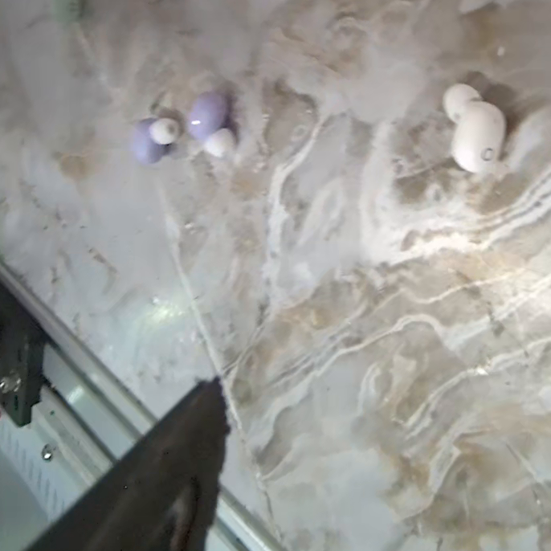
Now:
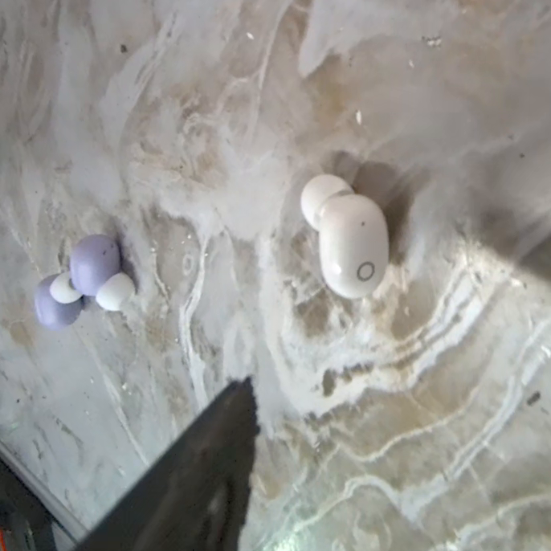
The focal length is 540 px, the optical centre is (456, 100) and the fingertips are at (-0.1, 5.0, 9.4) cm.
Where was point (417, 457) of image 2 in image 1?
[471, 302]
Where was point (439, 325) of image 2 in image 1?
[521, 208]
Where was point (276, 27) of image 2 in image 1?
out of view
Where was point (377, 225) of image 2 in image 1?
[501, 127]
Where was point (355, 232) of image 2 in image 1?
[488, 127]
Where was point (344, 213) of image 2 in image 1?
[482, 112]
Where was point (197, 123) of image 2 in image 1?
[349, 25]
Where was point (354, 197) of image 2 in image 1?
[486, 104]
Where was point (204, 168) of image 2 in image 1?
[343, 60]
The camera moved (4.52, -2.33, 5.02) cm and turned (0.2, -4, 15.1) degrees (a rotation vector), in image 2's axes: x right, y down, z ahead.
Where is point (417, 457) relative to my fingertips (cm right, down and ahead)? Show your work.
In image 1: (471, 302)
Lens distortion: small
With the camera's turn undone = (471, 302) rotated by (-0.2, 4, -15.1) degrees = (561, 290)
Shift in y = 290 - 457 = -167 px
Pixels from centre = 290 - 100 = 190 px
Depth = (focal length * move down - pixels from centre * move ahead) / shift = (540 * (-2.33) - 190 * 5.02) / (-167) = (-1258.2 - 953.8) / (-167) = -2212 / (-167) = 13.2 cm
Right of the camera ≈ -1.0 cm
Down from the camera ≈ 8.2 cm
Offset = (right, down, depth) - fingertips = (-1.0, 8.2, 13.2) - (-0.1, 5.0, 9.4) = (-0.9, 3.2, 3.8) cm
Would closing now pinch that exact spot? no
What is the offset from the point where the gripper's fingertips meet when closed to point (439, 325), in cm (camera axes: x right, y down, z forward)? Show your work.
In image 1: (521, 208)
Lens distortion: small
With the camera's turn undone = (521, 208) rotated by (-0.2, 4, -15.1) degrees = (586, 185)
Shift in x = 586 - 439 = 147 px
Pixels from centre = 586 - 456 = 130 px
Depth = (focal length * move right - pixels from centre * move ahead) / shift = (540 * 4.52 - 130 * 5.02) / 147 = (2440.8 - 652.6) / 147 = 1788.2 / 147 = 12.2 cm
Right of the camera ≈ -0.4 cm
Down from the camera ≈ 4.8 cm
Offset = (right, down, depth) - fingertips = (-0.4, 4.8, 12.2) - (-0.1, 5.0, 9.4) = (-0.3, -0.2, 2.8) cm
Would closing now pinch that exact spot? no
